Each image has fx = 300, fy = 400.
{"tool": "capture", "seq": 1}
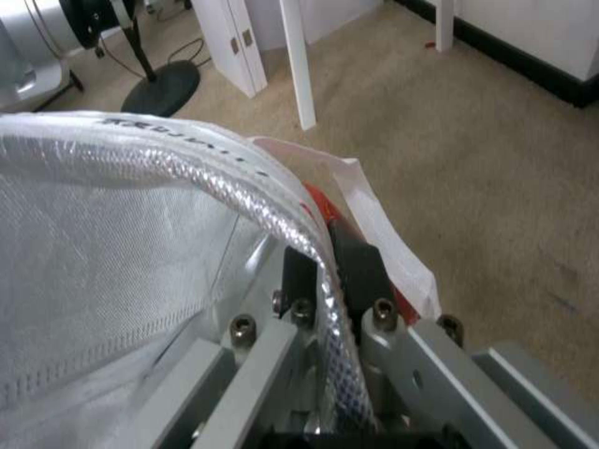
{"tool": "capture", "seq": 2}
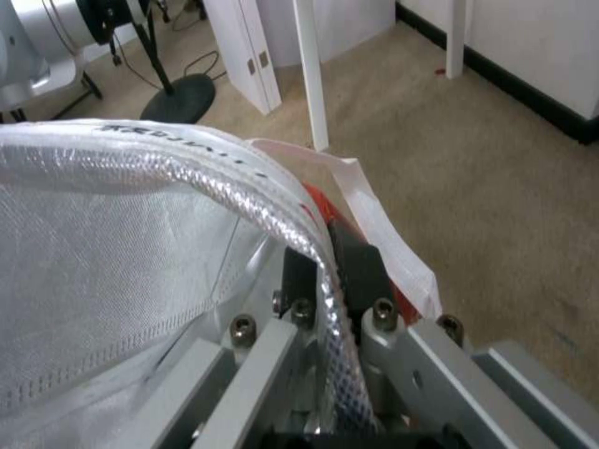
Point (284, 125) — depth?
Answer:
1190 mm
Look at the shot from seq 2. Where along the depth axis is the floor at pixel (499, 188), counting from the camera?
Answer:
777 mm
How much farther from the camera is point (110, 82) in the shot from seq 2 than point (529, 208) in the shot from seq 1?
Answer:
1338 mm
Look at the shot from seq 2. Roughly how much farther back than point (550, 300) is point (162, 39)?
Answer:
1552 mm
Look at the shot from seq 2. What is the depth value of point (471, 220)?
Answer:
750 mm
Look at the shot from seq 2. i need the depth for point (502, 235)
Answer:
709 mm
